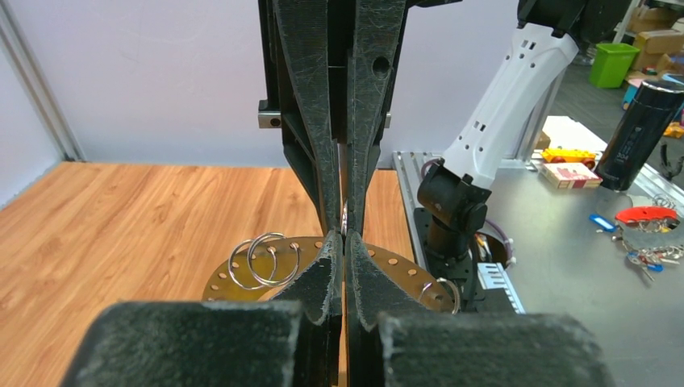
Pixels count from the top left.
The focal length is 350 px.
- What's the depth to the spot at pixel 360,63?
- The spot at pixel 360,63 sits 6.0 in from the camera.
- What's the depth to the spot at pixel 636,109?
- The spot at pixel 636,109 sits 25.7 in from the camera.
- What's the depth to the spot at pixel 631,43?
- The spot at pixel 631,43 sits 139.3 in from the camera.
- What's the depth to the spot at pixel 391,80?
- The spot at pixel 391,80 sits 7.1 in from the camera.
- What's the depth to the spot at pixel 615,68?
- The spot at pixel 615,68 sits 131.5 in from the camera.
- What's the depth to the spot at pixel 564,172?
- The spot at pixel 564,172 sits 28.4 in from the camera.
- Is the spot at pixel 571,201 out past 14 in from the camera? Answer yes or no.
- yes
